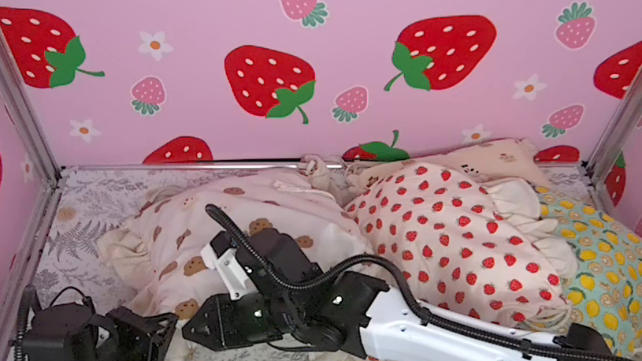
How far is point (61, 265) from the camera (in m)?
1.088
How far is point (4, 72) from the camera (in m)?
1.047
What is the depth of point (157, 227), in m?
1.012
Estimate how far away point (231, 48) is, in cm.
107.3
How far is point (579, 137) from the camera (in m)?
1.226
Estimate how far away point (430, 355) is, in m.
0.541
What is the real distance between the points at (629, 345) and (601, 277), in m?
0.098
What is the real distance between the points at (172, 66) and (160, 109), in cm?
11.8
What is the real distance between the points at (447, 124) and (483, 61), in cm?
15.8
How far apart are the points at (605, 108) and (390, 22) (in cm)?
48.5
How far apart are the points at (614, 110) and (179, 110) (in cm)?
88.4
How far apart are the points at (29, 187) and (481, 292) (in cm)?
93.7
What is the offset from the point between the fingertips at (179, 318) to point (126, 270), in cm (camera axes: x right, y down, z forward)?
-15.2, -4.1, 27.8
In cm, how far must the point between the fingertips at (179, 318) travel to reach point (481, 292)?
40.6
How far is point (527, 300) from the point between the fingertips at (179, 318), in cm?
46.1
